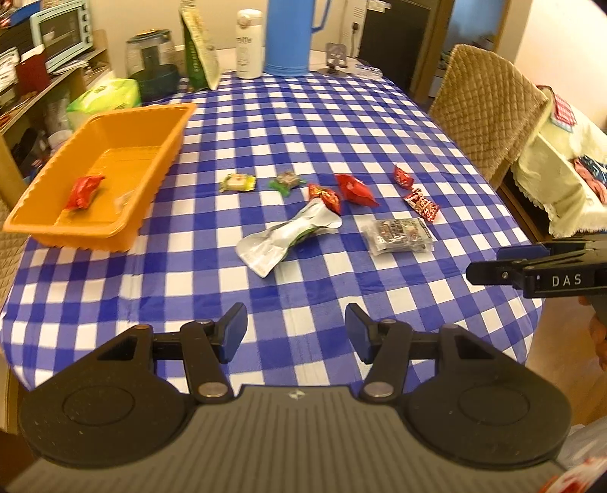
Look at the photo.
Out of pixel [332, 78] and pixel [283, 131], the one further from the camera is pixel [332, 78].
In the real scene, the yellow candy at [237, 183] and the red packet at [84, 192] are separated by 220 millimeters, point to point.
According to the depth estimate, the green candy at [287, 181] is 356 millimeters from the camera.
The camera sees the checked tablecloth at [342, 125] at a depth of 496 millimeters.
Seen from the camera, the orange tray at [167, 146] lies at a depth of 303 millimeters.
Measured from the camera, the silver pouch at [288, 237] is 290 millimeters away.
